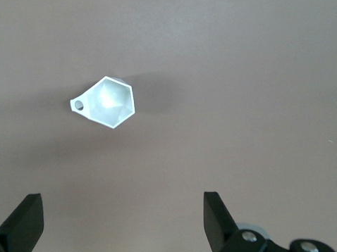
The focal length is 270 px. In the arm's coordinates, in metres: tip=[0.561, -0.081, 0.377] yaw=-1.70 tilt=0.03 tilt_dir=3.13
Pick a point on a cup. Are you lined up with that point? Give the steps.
Cup: at (103, 103)
Spot straight below the gripper: (132, 103)
Error right in the picture ≈ -0.056 m
Error up in the picture ≈ -0.002 m
Picture right, in the arm's axes = (cos(yaw), sin(yaw)) = (cos(-1.70), sin(-1.70)) = (-0.129, -0.992)
Picture up, in the arm's axes = (-sin(yaw), cos(yaw)) = (0.992, -0.129)
Move = error right · picture right + error up · picture up = -0.056 · (-0.129, -0.992) + (-0.002) · (0.992, -0.129) = (0.005, 0.056) m
New position = tip + move = (0.561, -0.081) + (0.005, 0.056) = (0.566, -0.025) m
Length of the move = √(0.005² + 0.056²) = 0.056 m
Lined up (within 0.02 m)? 0.056 ≥ 0.02, so no
